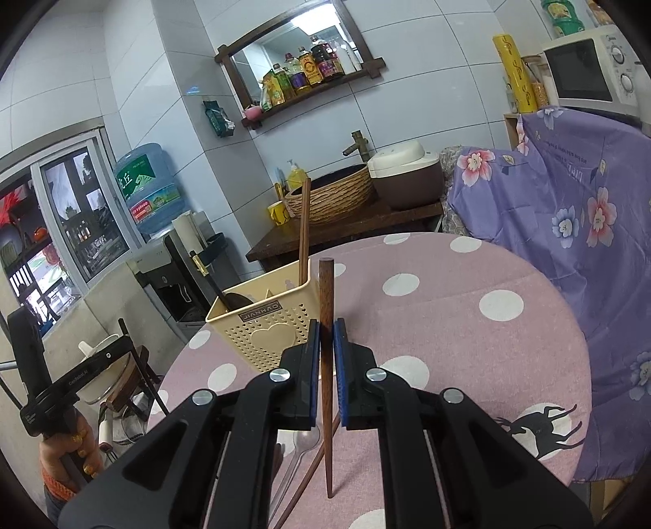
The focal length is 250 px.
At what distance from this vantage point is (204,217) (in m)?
1.048

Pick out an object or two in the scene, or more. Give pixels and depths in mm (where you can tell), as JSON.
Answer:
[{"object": "clear plastic spoon", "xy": [299, 448]}, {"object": "reddish-brown wooden chopstick", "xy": [326, 293], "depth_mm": 127}]

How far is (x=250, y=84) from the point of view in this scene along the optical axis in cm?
105.7

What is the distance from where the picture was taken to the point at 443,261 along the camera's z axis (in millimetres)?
453

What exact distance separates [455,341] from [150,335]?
124.1 cm

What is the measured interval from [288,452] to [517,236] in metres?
0.772

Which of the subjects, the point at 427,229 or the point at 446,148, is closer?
the point at 427,229

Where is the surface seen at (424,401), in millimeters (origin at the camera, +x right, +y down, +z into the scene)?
(31, 43, 65)

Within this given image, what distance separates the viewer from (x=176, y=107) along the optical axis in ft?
2.603

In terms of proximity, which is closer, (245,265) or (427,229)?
(427,229)

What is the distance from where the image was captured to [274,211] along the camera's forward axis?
120.3 cm

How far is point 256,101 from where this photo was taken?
3.630 ft

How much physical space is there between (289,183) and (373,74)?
689 mm

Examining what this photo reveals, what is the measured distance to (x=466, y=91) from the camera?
0.817m

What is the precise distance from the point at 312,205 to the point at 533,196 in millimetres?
764

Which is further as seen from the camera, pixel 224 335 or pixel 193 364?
pixel 193 364

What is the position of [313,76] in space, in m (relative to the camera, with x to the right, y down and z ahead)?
(-0.059, -0.839, 0.901)

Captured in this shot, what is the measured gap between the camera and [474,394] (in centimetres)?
21.4
